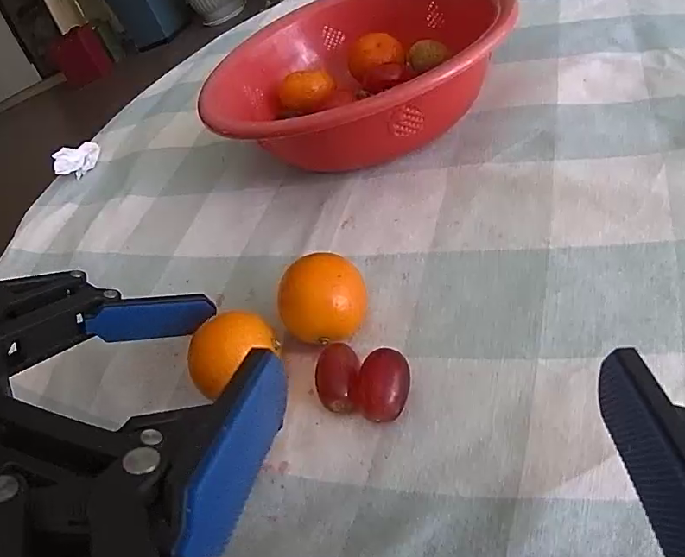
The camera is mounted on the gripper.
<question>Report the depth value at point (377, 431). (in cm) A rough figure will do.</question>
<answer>19</answer>
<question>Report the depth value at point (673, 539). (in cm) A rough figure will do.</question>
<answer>7</answer>
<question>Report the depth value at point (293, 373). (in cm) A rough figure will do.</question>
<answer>22</answer>
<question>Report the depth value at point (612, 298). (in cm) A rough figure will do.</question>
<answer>18</answer>
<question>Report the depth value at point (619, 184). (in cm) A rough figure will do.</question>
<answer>21</answer>
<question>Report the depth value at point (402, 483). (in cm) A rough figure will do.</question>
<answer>17</answer>
